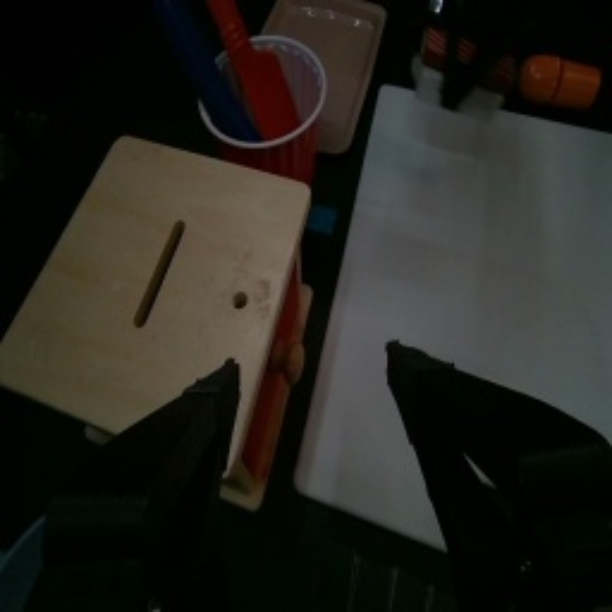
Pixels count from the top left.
Q: Could you tell me how far apart the spot at (314, 292) and the spot at (369, 460) really are?
A: 11.0 cm
Q: Let me know the depth of the spot at (65, 314).
A: 19.6 cm
Q: The spot at (314, 292) is how far from the camera?
A: 31.3 cm
Q: Tell me the distance from the viewpoint to the spot at (132, 261).
A: 20.7 cm
Q: What's the length of the vector from the spot at (178, 352) to the spot at (314, 579)?
A: 14.2 cm
Q: Which one's further back, the spot at (178, 352) or the spot at (369, 460)?
A: the spot at (369, 460)
